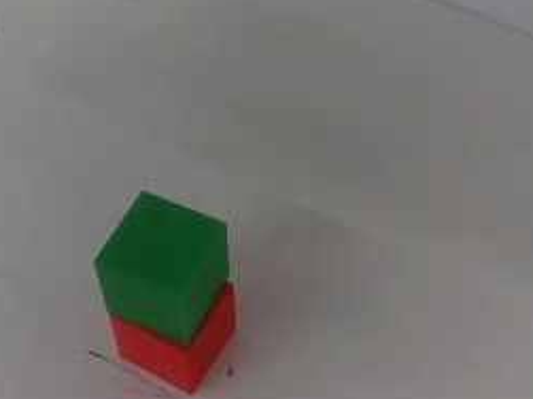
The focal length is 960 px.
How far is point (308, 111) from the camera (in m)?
0.663
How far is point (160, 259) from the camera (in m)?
0.471
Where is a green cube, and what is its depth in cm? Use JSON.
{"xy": [162, 262], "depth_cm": 47.0}
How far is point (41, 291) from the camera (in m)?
0.583
